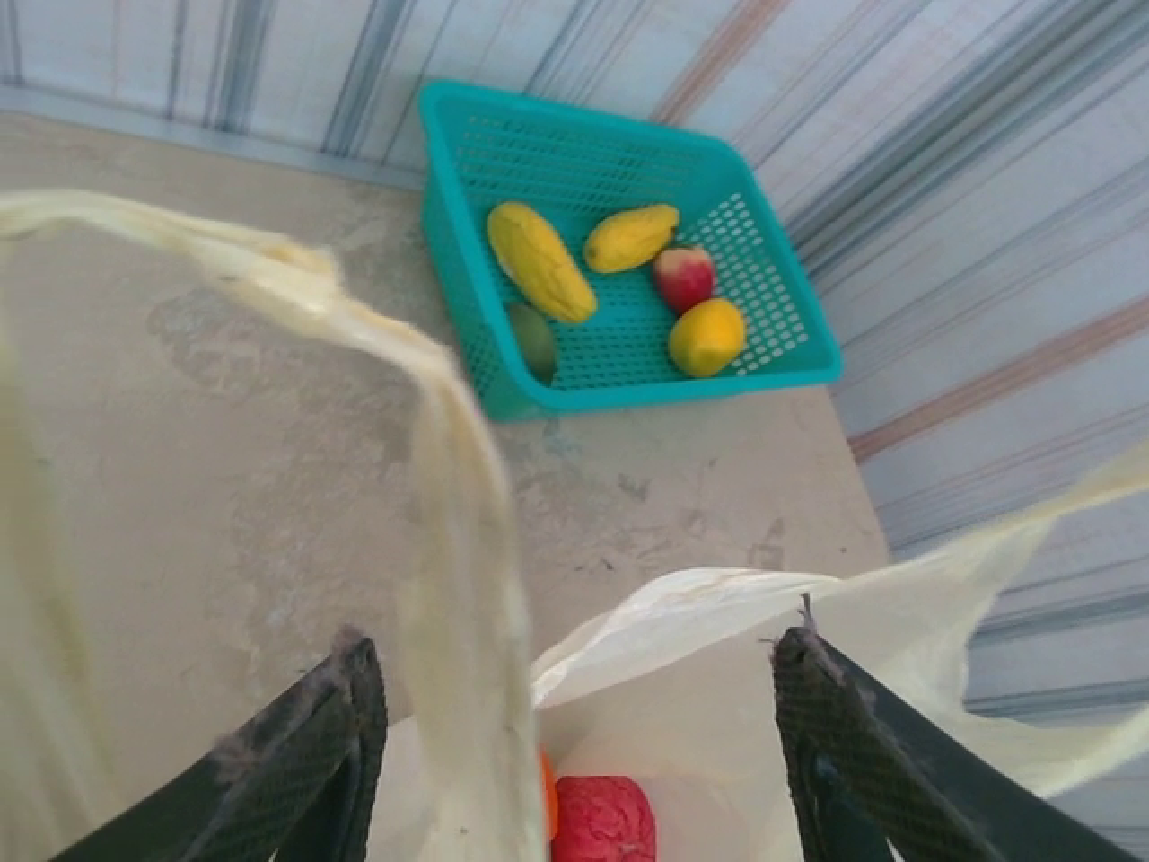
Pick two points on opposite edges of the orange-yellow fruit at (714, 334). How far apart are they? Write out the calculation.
Real span ~ 7.4 cm
Edge pixels: (672, 360), (743, 318)
Span in pixels = sqrt((743 - 672)**2 + (360 - 318)**2) = 82 px
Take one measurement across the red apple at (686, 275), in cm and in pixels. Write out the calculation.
Real span ~ 5.4 cm
Edge pixels: (659, 289), (711, 264)
Span in pixels = sqrt((711 - 659)**2 + (289 - 264)**2) = 58 px
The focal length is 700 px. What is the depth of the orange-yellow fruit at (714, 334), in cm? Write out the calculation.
Distance from the camera = focal length * real span / span in pixels = 700 * 7.4 / 82 = 63.2 cm
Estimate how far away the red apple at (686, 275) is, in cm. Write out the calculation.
Distance from the camera = focal length * real span / span in pixels = 700 * 5.4 / 58 = 65.2 cm
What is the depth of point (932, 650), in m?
0.212
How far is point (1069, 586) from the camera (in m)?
0.644
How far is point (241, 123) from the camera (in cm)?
53.3
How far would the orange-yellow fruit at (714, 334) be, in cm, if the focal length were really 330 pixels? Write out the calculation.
Distance from the camera = focal length * real span / span in pixels = 330 * 7.4 / 82 = 29.8 cm
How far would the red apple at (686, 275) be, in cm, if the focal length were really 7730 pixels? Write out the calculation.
Distance from the camera = focal length * real span / span in pixels = 7730 * 5.4 / 58 = 719.7 cm
